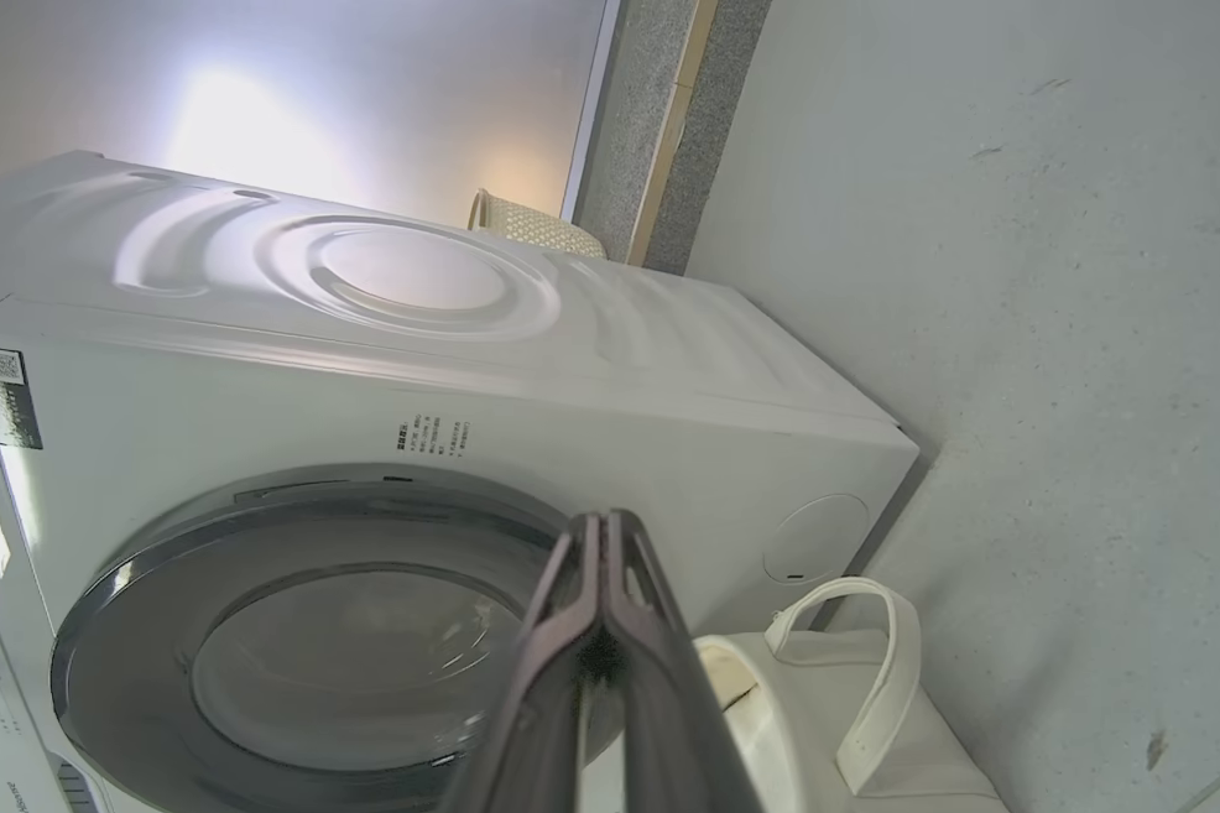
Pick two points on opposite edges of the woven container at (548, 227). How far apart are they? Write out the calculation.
Actual size ≈ 23.8 cm
Edge pixels: (472, 208), (596, 239)
Size in the image = √((596 − 472)² + (239 − 208)²) = 128 px
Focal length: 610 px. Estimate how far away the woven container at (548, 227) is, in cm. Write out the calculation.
Distance = focal length × actual size / size in the image = 610 × 23.8 / 128 = 113.4 cm
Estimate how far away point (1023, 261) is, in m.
0.502
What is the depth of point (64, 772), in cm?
52.1
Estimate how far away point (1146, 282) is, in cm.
41.1
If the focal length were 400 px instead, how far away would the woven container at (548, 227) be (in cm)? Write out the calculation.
Distance = focal length × actual size / size in the image = 400 × 23.8 / 128 = 74.4 cm
